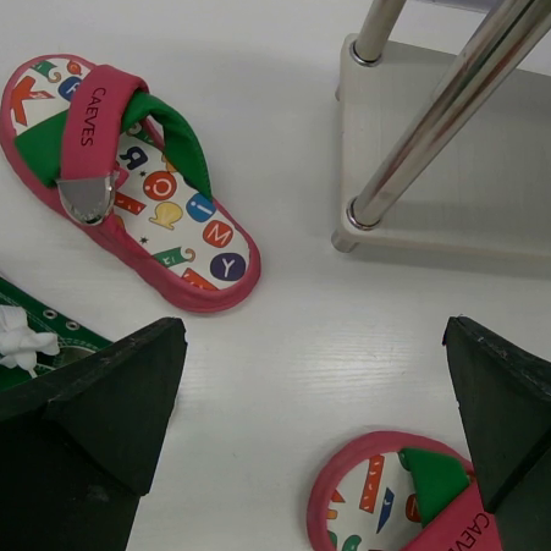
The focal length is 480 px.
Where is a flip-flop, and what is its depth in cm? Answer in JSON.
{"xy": [78, 138], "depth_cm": 33.4}
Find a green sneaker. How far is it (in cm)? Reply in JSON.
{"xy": [3, 337], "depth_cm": 27.7}
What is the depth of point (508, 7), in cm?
18.8
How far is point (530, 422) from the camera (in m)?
0.088
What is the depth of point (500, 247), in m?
0.410
